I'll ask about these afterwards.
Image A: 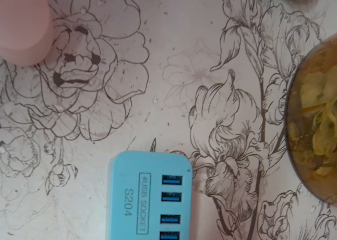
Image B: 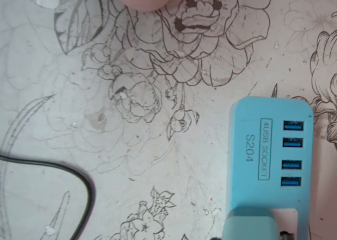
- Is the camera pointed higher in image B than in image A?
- No.
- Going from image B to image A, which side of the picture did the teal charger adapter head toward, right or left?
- Left.
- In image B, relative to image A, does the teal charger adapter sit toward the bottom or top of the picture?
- Top.
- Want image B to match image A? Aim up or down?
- Up.
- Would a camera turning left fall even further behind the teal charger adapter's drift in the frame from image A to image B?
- Yes.
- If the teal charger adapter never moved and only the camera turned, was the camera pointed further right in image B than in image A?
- No.
